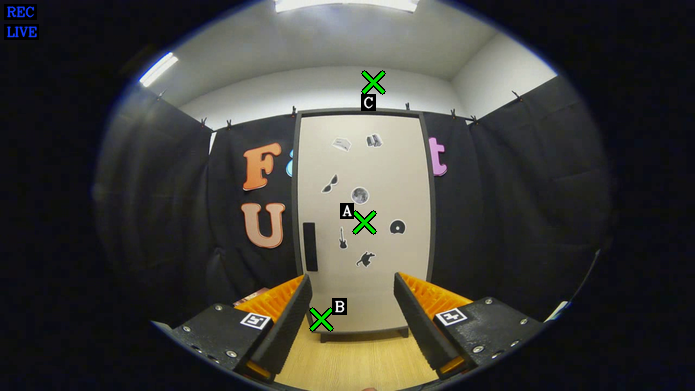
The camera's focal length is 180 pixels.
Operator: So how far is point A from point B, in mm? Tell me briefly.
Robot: Just about 369 mm.
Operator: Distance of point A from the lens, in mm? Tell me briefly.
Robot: 433 mm or so.
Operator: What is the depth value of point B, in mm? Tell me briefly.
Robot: The camera is 423 mm from point B.
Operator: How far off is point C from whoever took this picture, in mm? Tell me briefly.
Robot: Close to 1240 mm.
